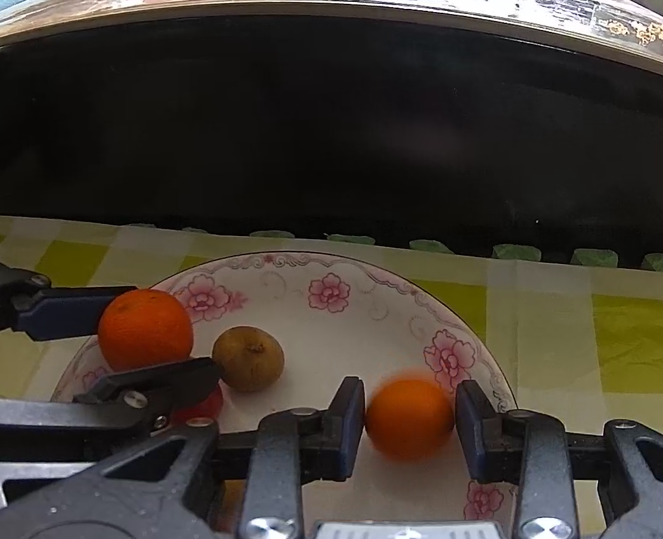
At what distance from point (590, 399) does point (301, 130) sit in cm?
18.1

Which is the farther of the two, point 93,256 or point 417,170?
point 93,256

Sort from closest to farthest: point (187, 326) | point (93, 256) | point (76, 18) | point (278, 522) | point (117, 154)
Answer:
point (278, 522), point (187, 326), point (76, 18), point (117, 154), point (93, 256)

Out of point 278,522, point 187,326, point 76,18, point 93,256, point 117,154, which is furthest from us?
point 93,256

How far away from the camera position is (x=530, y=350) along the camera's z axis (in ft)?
0.65

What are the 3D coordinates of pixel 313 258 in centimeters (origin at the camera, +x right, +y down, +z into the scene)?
(-0.8, -0.5, 20.8)

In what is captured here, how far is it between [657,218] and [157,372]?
24.7 centimetres

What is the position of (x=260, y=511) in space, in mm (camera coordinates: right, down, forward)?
(-11, 35, 63)

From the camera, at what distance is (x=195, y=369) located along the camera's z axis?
152mm

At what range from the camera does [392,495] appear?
15.5 centimetres

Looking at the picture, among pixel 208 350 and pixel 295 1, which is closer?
pixel 295 1

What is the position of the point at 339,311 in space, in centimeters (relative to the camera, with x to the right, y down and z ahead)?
(0.3, 1.8, 20.5)

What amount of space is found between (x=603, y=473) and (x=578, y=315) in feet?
0.48

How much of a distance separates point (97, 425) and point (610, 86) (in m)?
0.22

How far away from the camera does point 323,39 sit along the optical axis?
18.0cm

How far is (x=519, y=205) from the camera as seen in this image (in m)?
0.23

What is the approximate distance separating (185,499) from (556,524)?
5.5cm

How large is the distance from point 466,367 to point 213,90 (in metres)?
0.17

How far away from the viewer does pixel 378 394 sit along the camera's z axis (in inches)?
5.18

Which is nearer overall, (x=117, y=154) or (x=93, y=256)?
(x=117, y=154)

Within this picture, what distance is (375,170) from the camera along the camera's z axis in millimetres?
228

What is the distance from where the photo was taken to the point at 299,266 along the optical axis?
0.687ft

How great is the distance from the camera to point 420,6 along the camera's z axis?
164 mm
